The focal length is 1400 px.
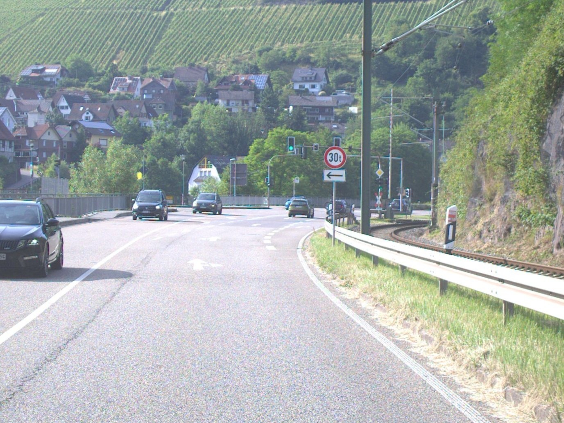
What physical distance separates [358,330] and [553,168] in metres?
31.1

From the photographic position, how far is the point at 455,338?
13875 millimetres

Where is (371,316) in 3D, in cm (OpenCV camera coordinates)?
(114, 134, 1804)

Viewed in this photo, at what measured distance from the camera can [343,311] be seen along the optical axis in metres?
18.9

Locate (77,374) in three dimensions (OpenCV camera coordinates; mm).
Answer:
(-1779, 1403, 12150)

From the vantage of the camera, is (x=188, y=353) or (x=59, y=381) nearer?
(x=59, y=381)

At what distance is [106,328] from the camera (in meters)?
16.2

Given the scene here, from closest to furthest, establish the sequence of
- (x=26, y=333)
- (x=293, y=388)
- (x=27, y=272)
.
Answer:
(x=293, y=388)
(x=26, y=333)
(x=27, y=272)

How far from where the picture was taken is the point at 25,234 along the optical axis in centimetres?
2606

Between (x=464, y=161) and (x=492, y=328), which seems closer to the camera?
(x=492, y=328)

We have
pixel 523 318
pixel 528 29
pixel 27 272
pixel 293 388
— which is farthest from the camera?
pixel 528 29

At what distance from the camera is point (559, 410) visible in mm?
9116

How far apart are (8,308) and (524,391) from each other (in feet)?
33.2

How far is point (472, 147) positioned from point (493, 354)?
50.9 metres

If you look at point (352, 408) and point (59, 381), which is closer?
point (352, 408)

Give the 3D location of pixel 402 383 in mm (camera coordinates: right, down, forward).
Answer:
(998, 1421, 11680)

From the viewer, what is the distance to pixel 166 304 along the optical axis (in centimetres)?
1987

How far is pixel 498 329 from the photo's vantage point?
13.0 metres

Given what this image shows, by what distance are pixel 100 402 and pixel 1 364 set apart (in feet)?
8.16

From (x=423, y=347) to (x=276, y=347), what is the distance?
1509 millimetres

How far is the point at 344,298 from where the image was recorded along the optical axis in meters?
21.2

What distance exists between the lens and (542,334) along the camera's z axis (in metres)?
12.5

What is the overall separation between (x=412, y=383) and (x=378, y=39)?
2780 centimetres
